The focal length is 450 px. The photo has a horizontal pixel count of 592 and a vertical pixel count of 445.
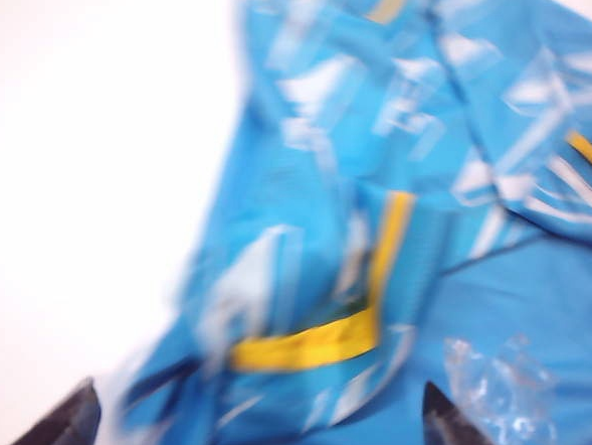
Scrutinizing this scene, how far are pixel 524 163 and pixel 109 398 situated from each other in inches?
11.35

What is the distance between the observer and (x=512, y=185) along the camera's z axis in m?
0.303

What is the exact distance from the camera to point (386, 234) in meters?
0.240

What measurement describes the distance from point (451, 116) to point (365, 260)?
0.146 meters

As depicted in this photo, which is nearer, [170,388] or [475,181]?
[170,388]

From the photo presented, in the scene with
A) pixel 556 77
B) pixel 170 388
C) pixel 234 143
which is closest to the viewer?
pixel 170 388

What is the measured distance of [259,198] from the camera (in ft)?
0.817

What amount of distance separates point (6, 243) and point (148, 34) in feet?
0.486

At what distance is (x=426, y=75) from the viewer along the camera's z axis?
326 millimetres

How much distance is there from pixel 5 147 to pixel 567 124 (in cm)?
36.2

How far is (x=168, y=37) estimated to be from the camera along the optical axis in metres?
0.287

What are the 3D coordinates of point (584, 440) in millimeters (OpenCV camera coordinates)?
(156, 118, 246)

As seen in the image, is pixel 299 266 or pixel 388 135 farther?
pixel 388 135

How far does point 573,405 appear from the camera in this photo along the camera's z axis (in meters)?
0.259

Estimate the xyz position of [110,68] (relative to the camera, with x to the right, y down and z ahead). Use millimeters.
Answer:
(-109, -90, 270)

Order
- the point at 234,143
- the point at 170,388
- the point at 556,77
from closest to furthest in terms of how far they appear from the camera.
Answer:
the point at 170,388, the point at 234,143, the point at 556,77

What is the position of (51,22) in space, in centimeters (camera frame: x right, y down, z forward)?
(-14.4, -11.8, 27.1)

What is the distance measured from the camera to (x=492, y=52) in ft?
1.151

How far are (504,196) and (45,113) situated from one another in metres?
0.280

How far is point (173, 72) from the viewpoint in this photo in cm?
27.7

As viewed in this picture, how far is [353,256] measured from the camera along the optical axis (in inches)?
9.10

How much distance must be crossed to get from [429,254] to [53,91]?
0.225 metres

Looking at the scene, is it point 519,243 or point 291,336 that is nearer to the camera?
point 291,336
